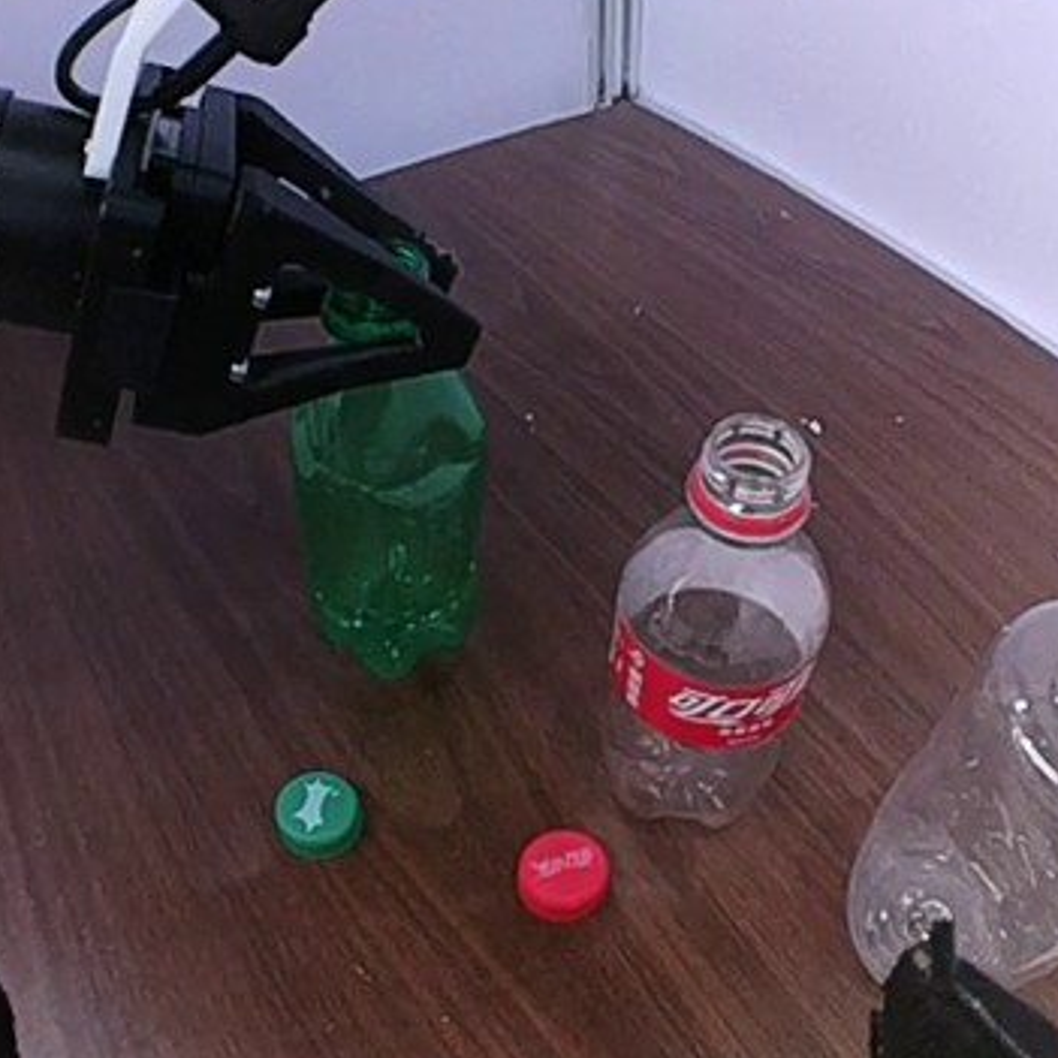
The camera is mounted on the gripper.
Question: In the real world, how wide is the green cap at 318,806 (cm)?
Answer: 2.8 cm.

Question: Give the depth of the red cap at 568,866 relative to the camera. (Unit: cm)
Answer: 31.6 cm.

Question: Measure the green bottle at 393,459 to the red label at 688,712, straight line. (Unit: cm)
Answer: 11.0 cm.

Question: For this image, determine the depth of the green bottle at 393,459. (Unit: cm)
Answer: 29.2 cm.

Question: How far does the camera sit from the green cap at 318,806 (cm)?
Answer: 33.8 cm.

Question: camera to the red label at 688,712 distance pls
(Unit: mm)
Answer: 276 mm.

